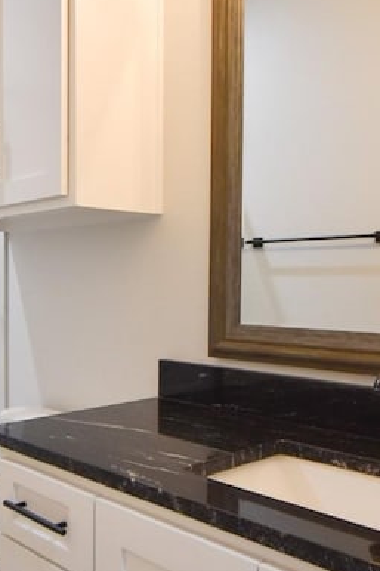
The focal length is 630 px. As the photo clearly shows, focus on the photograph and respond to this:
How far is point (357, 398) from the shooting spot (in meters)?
1.32

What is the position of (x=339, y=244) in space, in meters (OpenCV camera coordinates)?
(0.30, -0.08, 1.39)

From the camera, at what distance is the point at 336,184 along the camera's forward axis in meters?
1.39

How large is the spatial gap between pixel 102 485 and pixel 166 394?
624 mm

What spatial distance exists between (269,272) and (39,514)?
2.38 feet

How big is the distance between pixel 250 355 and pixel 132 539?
604 mm

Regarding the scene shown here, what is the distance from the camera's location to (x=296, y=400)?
1.41m

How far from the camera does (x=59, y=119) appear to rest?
56.8 inches

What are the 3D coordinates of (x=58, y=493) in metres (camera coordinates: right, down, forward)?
(-0.24, 0.38, 1.11)

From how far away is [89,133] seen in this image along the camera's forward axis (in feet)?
4.83

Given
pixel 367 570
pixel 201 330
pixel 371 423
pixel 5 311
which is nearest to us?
pixel 367 570

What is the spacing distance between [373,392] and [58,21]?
3.46 ft

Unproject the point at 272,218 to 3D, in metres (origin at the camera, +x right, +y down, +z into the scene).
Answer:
(0.18, -0.15, 1.48)

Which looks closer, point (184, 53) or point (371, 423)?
point (371, 423)

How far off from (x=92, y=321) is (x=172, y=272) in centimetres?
35

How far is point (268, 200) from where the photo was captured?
4.88 feet

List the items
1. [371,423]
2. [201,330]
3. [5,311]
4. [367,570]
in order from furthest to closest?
[5,311] > [201,330] > [371,423] > [367,570]

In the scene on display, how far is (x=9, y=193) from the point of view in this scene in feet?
5.13

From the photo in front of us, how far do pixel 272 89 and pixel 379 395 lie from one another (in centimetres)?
70

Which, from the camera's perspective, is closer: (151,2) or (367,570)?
(367,570)

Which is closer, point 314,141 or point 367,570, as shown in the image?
point 367,570

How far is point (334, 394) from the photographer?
1352 millimetres

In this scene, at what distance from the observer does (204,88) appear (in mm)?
1603
